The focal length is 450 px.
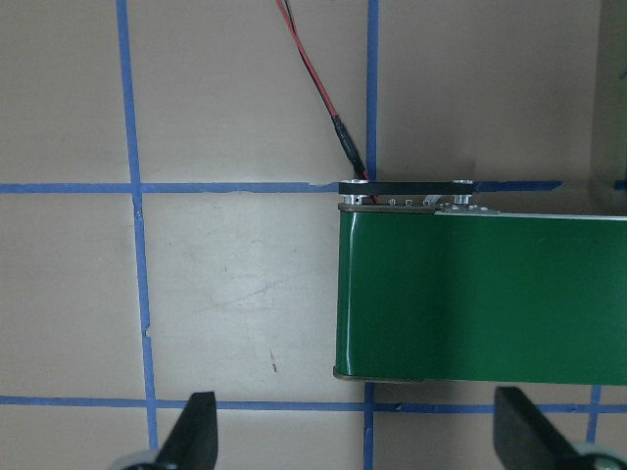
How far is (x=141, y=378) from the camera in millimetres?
494

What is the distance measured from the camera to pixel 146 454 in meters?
0.509

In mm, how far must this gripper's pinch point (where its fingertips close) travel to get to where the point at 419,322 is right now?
249

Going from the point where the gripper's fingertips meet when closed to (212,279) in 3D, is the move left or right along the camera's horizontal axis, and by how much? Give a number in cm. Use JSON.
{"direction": "left", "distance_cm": 12.0}

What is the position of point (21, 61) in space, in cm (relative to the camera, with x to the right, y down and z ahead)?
(-28.8, -17.2, 44.1)

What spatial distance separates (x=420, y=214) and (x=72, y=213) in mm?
348

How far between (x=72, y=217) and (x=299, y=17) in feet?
0.993

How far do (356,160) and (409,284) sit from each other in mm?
132

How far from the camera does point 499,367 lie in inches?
15.69

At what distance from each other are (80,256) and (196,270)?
122 millimetres

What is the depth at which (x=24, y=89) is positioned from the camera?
44.6 centimetres

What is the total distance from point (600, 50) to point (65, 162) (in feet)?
1.728

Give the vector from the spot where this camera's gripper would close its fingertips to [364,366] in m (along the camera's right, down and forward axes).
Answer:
(0.031, 0.058, 0.243)

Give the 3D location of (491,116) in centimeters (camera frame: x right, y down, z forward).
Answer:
(16.7, -11.6, 43.4)

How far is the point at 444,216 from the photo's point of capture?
38.1 centimetres

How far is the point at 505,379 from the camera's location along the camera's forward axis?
1.311 ft

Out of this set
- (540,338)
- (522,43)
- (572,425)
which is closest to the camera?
(540,338)

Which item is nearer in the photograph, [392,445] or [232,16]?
[232,16]

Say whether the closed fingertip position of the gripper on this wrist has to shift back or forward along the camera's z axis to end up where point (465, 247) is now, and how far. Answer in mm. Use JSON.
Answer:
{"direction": "forward", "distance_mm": 225}

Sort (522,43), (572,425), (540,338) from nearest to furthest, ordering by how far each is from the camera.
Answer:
(540,338)
(522,43)
(572,425)

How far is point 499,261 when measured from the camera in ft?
1.268

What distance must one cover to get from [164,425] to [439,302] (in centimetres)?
33.3

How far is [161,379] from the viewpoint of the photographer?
0.493m

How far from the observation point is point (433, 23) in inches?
16.60

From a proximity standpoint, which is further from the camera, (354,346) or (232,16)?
(232,16)

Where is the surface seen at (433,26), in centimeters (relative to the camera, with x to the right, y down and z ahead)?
(10.9, -19.5, 42.2)

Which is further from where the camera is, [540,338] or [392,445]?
[392,445]
